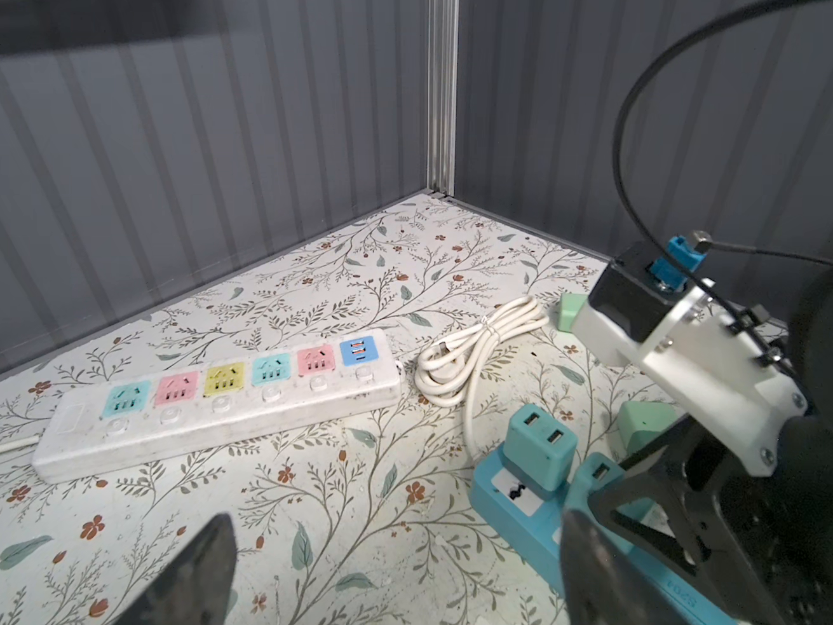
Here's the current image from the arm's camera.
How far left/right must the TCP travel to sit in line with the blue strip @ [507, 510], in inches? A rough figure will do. 3 in to the right
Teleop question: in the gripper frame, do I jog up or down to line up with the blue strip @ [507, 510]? down
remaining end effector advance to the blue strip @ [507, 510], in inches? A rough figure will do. 5 in
